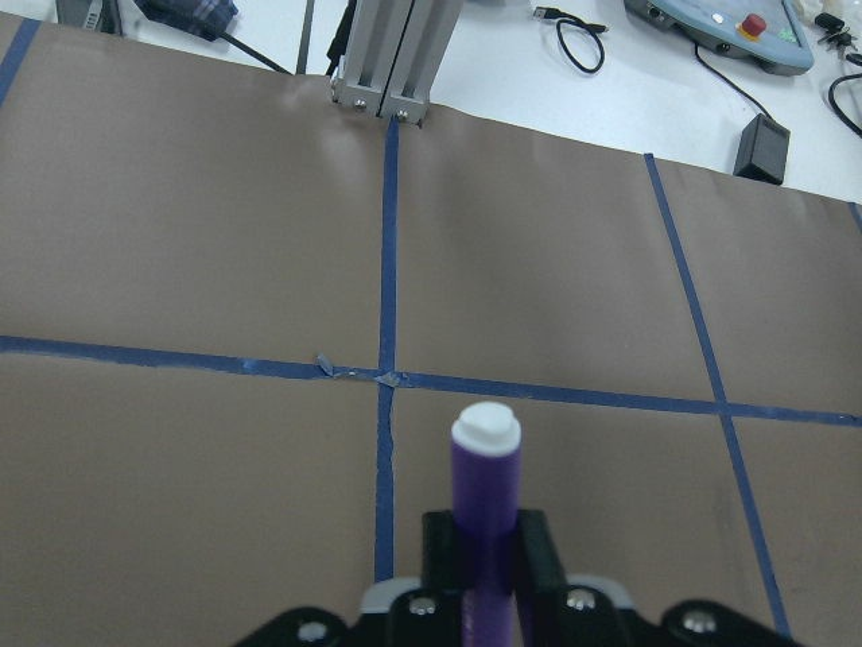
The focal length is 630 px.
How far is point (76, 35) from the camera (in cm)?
39.4
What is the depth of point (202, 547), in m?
0.294
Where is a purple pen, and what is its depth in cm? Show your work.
Pixel: (482, 512)
Endpoints: (455, 524), (515, 524)
Span in the image = 515 - 455 = 60 px
Actual span ~ 1.4 cm
Depth = focal length * actual span / span in the image = 630 * 1.4 / 60 = 14.7 cm
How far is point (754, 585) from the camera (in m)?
0.374
